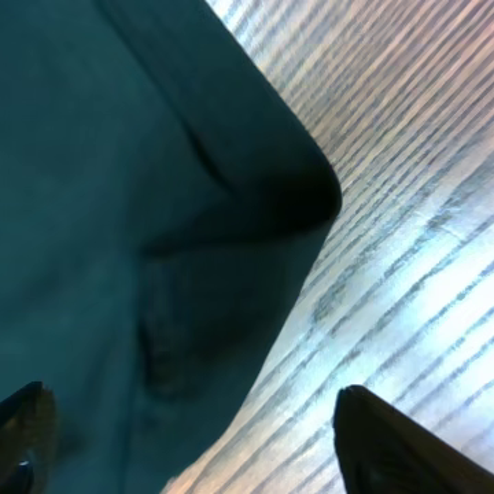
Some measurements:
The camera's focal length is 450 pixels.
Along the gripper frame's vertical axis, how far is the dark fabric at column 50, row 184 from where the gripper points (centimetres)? 2.8 up
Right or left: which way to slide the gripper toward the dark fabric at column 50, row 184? left
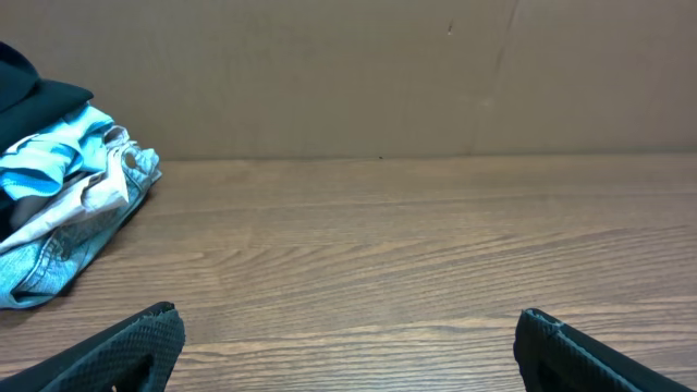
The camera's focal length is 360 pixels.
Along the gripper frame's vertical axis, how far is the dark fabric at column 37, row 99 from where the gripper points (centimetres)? 1.0 up
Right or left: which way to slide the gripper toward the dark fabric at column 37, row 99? left
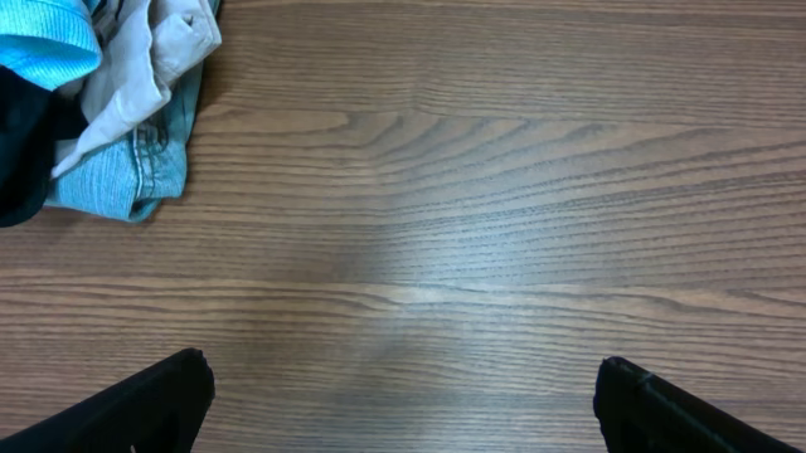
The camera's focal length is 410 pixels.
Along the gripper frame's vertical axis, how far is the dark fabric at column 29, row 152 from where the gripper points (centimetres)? 1.2 up
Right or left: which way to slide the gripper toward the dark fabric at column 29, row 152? left
